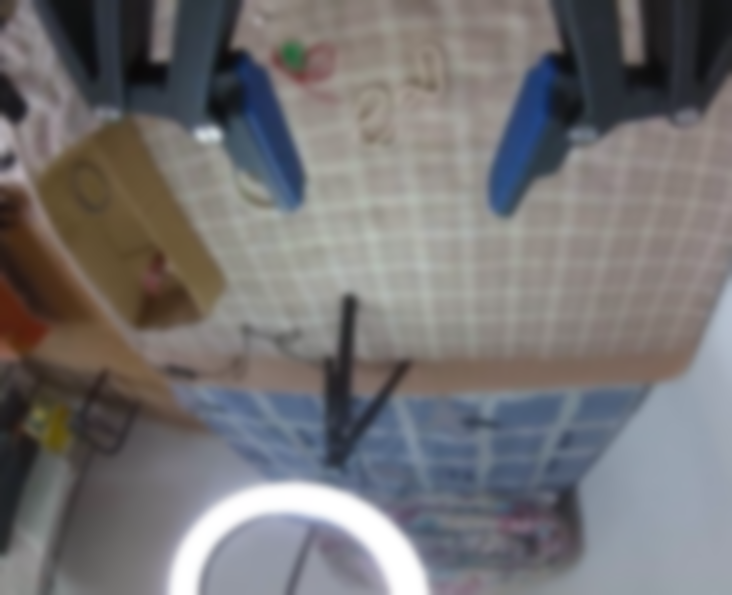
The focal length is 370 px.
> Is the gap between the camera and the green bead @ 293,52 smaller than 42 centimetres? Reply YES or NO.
YES
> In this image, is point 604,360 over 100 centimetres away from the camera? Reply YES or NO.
NO
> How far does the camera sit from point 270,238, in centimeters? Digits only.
39.7
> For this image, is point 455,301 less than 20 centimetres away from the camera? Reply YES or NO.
NO
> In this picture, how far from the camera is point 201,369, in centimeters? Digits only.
63.5
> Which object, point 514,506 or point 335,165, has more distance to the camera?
point 514,506
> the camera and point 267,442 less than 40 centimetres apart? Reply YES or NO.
NO
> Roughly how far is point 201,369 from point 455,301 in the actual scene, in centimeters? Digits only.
48.0
